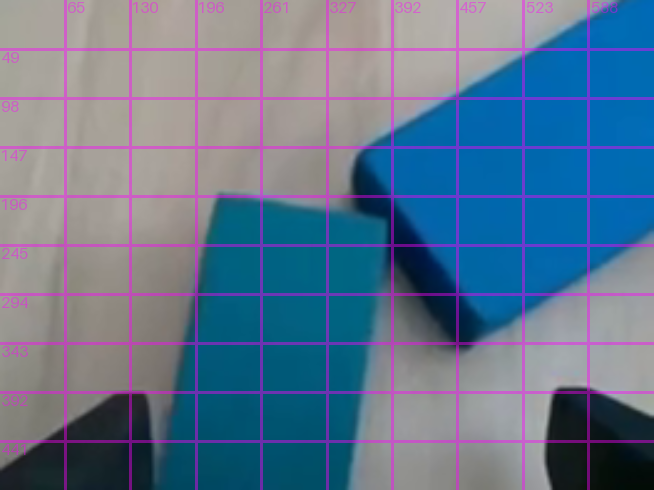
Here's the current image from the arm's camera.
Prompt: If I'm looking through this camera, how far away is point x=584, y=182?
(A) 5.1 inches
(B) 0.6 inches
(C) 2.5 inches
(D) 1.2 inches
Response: (A)

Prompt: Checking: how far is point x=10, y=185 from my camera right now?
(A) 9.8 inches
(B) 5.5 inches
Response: (B)

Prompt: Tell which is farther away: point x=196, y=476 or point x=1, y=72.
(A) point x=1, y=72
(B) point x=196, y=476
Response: (A)

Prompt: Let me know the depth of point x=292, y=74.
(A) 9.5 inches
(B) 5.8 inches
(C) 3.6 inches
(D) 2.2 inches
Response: (B)

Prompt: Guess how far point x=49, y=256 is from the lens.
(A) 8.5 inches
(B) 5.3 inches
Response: (B)

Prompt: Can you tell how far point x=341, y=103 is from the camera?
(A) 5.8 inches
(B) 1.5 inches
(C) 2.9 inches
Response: (A)

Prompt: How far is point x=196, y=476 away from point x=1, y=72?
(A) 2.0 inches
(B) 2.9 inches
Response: (B)

